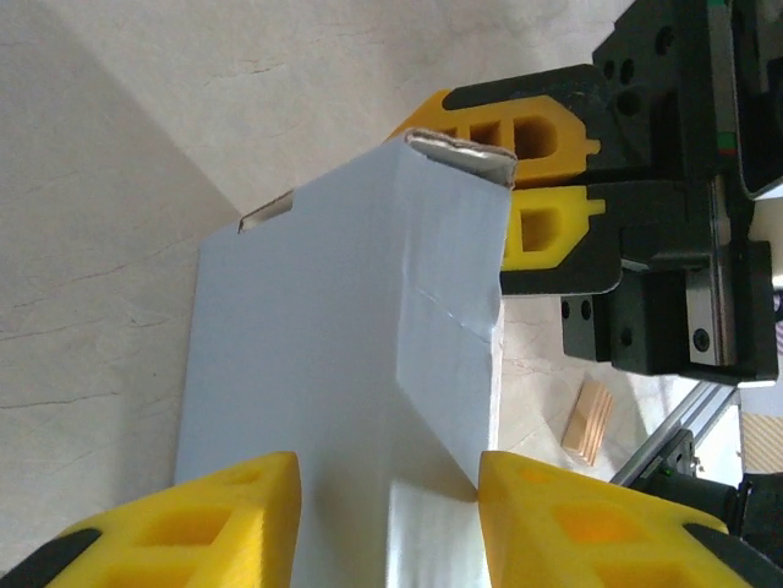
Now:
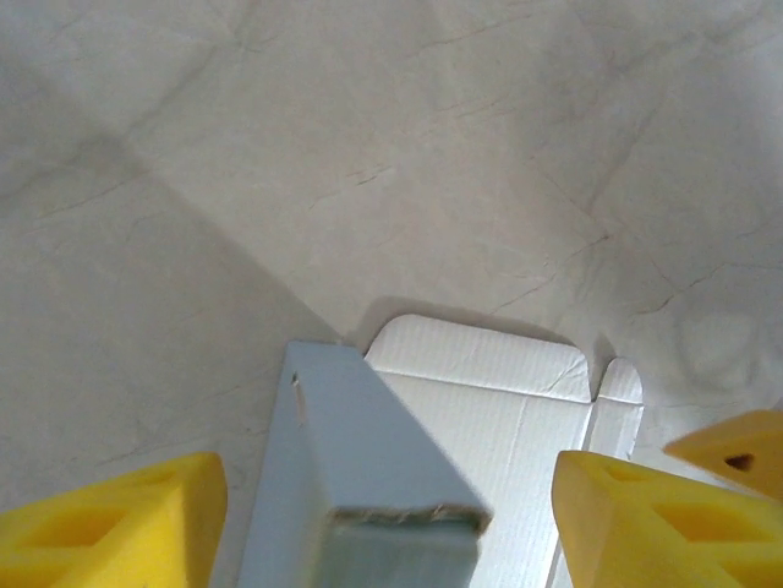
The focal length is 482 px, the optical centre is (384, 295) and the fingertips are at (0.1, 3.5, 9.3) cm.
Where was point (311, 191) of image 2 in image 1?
[206, 67]
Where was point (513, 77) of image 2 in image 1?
[381, 15]
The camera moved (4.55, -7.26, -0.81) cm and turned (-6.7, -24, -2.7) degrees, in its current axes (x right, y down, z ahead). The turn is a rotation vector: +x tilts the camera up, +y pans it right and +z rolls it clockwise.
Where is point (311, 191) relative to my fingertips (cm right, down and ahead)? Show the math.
In image 1: (206, 67)
Lens distortion: small
With the camera's turn undone = (206, 67) rotated by (6.7, 24, 2.7) degrees = (423, 6)
Parallax in y = 6 − 191 = -185 px
Pixels from centre = 6 − 295 = -289 px
Depth = (focal length × move down − pixels from centre × move ahead) ÷ parallax = (482 × (-7.26) − (-289) × (-0.81)) ÷ (-185) = (-3499.32 − 234.09) ÷ (-185) = -3733.41 ÷ (-185) = 20.2 cm
Right of the camera = (x − centre x) × depth ÷ focal length = (311 − 384) × 20.2 ÷ 482 = -3.1 cm
Down from the camera = (y − centre y) × depth ÷ focal length = (191 − 295) × 20.2 ÷ 482 = -4.4 cm
Offset = (right, down, depth) − fingertips = (-3.1, -4.4, 20.2) − (0.1, 3.5, 9.3) = (-3.2, -7.9, 10.9) cm
Would closing now pinch that exact spot? no
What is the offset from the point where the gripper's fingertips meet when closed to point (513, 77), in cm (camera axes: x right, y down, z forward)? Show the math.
In image 1: (381, 15)
Lens distortion: small
With the camera's turn undone = (381, 15) rotated by (6.7, 24, 2.7) degrees = (623, -96)
Parallax in y = -96 − 77 = -173 px
Pixels from centre = -96 − 295 = -391 px
Depth = (focal length × move down − pixels from centre × move ahead) ÷ parallax = (482 × (-7.26) − (-391) × (-0.81)) ÷ (-173) = (-3499.32 − 316.71) ÷ (-173) = -3816.03 ÷ (-173) = 22.1 cm
Right of the camera = (x − centre x) × depth ÷ focal length = (513 − 384) × 22.1 ÷ 482 = 5.9 cm
Down from the camera = (y − centre y) × depth ÷ focal length = (77 − 295) × 22.1 ÷ 482 = -10.0 cm
Offset = (right, down, depth) − fingertips = (5.9, -10.0, 22.1) − (0.1, 3.5, 9.3) = (5.8, -13.5, 12.8) cm
Would closing now pinch that exact spot? no
